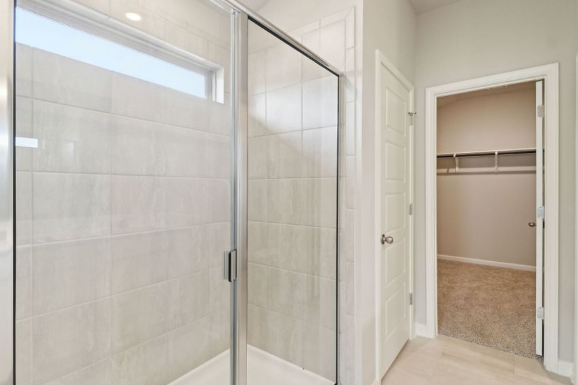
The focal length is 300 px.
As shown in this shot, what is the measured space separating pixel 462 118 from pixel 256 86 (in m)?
4.54

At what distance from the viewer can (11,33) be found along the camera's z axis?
2.29ft

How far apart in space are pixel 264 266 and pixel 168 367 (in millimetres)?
758

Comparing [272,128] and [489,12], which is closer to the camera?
[272,128]

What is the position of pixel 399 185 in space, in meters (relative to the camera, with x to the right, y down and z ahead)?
(0.83, -0.06, 2.24)

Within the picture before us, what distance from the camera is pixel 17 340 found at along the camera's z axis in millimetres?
1259

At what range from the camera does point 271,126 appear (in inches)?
57.6

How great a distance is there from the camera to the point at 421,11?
2.52 meters

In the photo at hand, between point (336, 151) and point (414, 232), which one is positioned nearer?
point (336, 151)

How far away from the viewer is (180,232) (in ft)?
5.00

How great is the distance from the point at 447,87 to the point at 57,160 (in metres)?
2.62

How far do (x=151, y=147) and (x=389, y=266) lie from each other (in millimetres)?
1638

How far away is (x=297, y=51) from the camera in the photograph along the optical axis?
1541 mm

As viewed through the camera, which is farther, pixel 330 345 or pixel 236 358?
pixel 330 345

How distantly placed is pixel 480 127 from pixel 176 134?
4.72m

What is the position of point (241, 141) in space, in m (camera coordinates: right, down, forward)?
(-0.19, -0.20, 1.21)

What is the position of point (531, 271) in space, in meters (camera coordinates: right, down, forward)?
(3.49, 1.14, 4.24)

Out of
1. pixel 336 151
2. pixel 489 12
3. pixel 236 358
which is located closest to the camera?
pixel 236 358

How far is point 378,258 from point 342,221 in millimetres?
377

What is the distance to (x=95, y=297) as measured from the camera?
136 cm

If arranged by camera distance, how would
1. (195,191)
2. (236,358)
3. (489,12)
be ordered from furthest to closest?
1. (489,12)
2. (195,191)
3. (236,358)

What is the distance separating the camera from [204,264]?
4.99ft

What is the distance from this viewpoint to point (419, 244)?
2.56 metres
